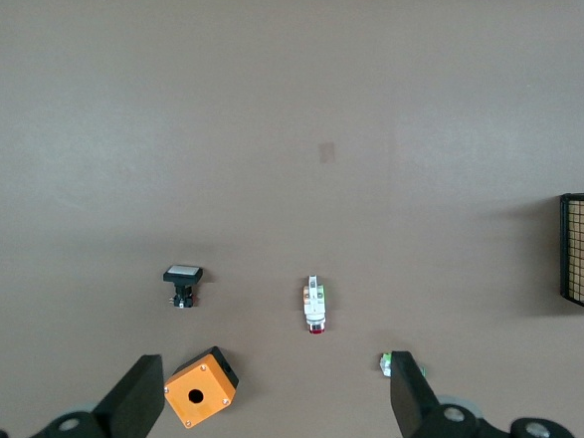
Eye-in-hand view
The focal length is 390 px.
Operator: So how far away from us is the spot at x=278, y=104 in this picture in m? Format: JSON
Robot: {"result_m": 0.567}
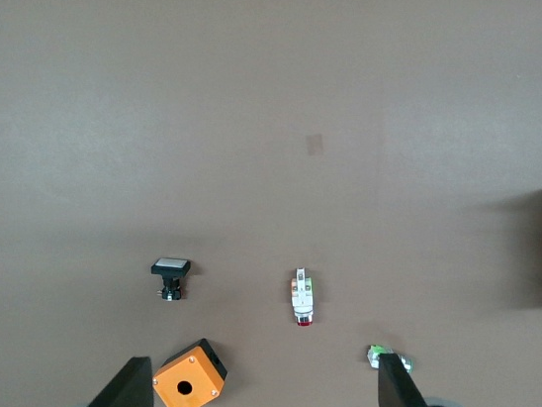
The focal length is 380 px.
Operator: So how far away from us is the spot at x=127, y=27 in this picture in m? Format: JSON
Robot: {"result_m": 0.575}
